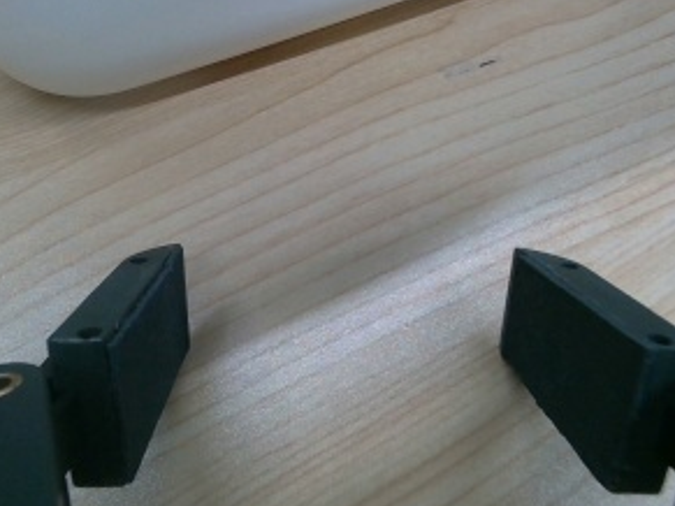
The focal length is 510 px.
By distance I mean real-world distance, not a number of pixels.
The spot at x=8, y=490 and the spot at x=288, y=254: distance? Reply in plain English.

The estimated distance from the spot at x=288, y=254 to the spot at x=8, y=490 is 81 mm.

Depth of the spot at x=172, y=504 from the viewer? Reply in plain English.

The distance from the camera to the spot at x=172, y=504 is 92 mm.

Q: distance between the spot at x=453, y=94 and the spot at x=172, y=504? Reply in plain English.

The direct distance between the spot at x=453, y=94 and the spot at x=172, y=504 works out to 126 mm.

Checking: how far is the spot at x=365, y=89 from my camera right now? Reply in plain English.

The camera depth at the spot at x=365, y=89 is 146 mm.

